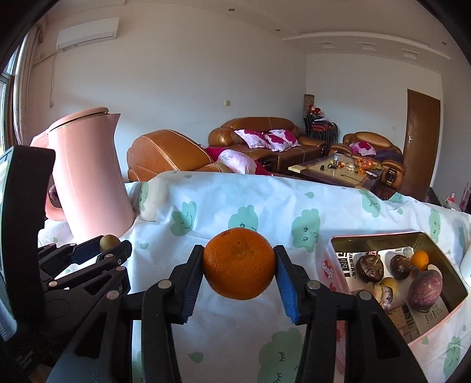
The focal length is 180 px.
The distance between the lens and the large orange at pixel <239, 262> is 9.2 centimeters.
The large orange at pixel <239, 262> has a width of 4.2 centimeters.
